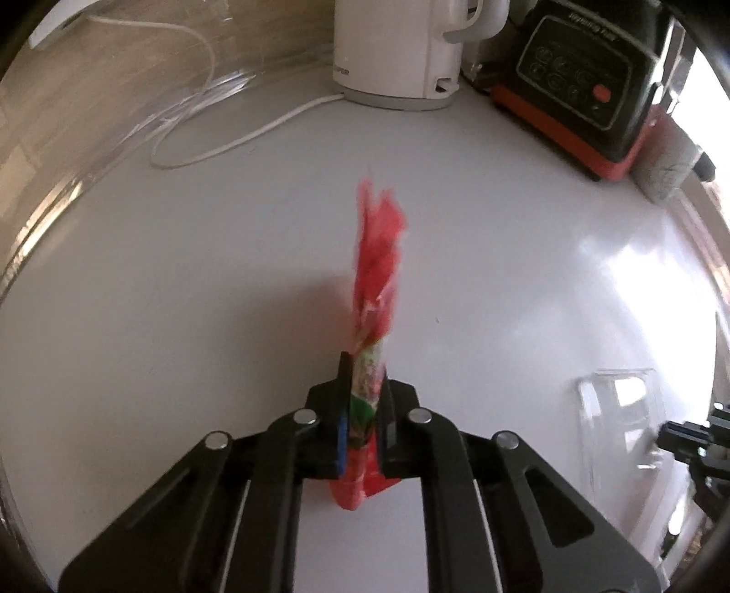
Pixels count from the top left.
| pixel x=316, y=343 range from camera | 13.4 centimetres. |
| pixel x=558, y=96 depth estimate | 17.9 centimetres. |
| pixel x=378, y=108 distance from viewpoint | 24.1 centimetres. |
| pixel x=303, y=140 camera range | 21.1 centimetres. |
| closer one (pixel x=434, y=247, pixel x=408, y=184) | Pixel x=434, y=247. |
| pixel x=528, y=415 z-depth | 11.7 centimetres. |
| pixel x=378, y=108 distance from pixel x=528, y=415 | 29.1 centimetres. |
